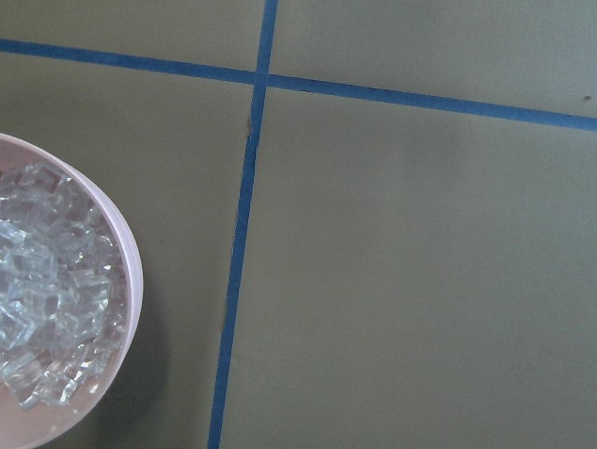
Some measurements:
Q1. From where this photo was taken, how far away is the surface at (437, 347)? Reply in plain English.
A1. The scene depth at the surface at (437, 347) is 35.9 centimetres.

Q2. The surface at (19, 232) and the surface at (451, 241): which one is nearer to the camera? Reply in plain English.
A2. Comparing how far the surface at (19, 232) and the surface at (451, 241) are from the camera, the nearer is the surface at (19, 232).

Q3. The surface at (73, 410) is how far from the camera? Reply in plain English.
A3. The range from the camera to the surface at (73, 410) is 29.3 centimetres.

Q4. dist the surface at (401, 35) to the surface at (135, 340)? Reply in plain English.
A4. The vector from the surface at (401, 35) to the surface at (135, 340) has a length of 32.8 centimetres.

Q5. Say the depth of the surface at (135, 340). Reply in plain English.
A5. The estimated depth of the surface at (135, 340) from the camera is 36.0 centimetres.

